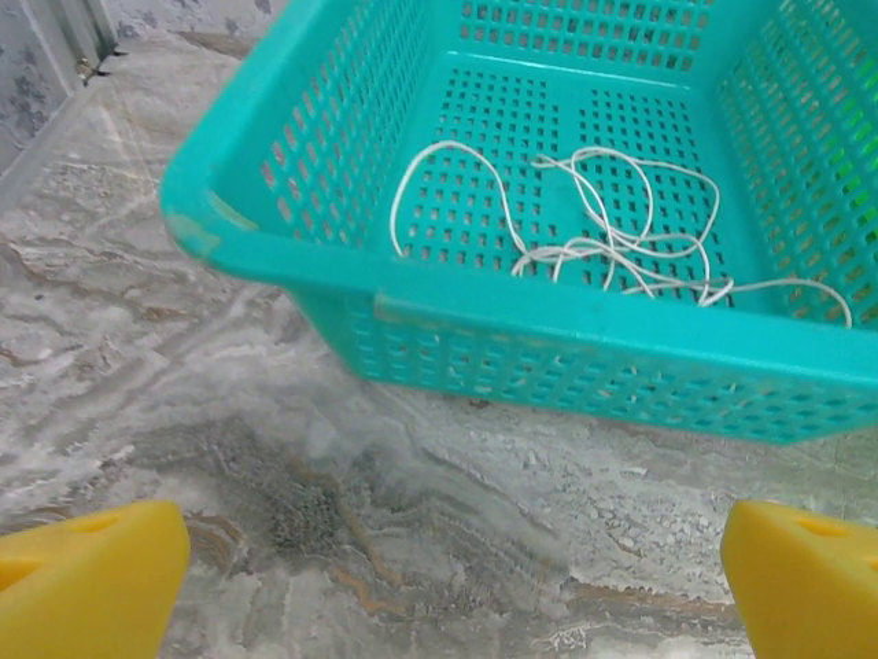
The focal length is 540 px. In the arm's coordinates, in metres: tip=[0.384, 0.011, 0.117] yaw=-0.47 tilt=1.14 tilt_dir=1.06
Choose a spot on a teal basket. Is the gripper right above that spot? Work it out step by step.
Teal basket: pixel (755, 92)
Spot straight below the gripper: (429, 640)
Offset right in the picture ≈ 0.187 m
Offset up in the picture ≈ 0.283 m
Picture right, in the arm's axes = (cos(yaw), sin(yaw)) = (cos(-0.47), sin(-0.47)) = (0.892, -0.453)
Picture up, in the arm's axes = (-sin(yaw), cos(yaw)) = (0.453, 0.892)
Move = offset right × picture right + offset up × picture up = 0.187 × (0.892, -0.453) + 0.283 × (0.453, 0.892) = (0.295, 0.168) m
New position = tip + move = (0.384, 0.011) + (0.295, 0.168) = (0.679, 0.179) m
Length of the move = √(0.295² + 0.168²) = 0.339 m
Lined up (within 0.02 m)? 0.339 ≥ 0.02, so no
